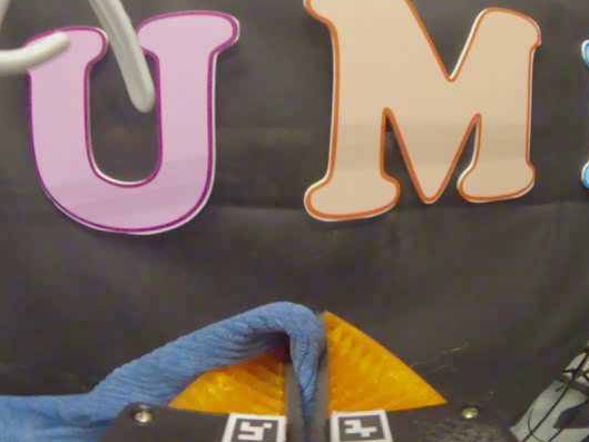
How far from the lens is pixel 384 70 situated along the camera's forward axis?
35.7 cm

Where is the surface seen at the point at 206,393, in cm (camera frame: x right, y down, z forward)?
(-2.5, 5.7, 8.9)

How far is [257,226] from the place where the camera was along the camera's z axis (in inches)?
16.57

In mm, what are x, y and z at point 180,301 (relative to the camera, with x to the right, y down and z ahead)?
(-145, 121, 435)

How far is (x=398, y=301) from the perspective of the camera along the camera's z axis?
46.5 centimetres

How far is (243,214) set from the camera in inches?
16.38

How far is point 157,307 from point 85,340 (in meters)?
0.15

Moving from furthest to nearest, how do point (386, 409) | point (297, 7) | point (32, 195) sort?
point (32, 195) → point (297, 7) → point (386, 409)

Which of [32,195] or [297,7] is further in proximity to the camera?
[32,195]

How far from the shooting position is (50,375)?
43.1 centimetres

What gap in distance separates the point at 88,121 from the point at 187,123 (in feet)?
0.45

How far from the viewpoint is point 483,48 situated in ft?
1.20

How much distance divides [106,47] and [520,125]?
0.56 metres

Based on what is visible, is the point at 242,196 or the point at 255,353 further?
the point at 242,196

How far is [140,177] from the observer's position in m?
0.40

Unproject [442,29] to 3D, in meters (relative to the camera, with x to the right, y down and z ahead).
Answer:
(0.186, -0.263, 0.354)

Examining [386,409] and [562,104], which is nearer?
[386,409]

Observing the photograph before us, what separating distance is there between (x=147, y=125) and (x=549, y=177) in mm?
579

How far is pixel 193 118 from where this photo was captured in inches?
14.59

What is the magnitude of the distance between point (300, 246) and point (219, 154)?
6.15 inches

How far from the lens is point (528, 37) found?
0.37m

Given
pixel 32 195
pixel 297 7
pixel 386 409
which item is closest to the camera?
pixel 386 409

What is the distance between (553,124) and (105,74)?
64.2 cm
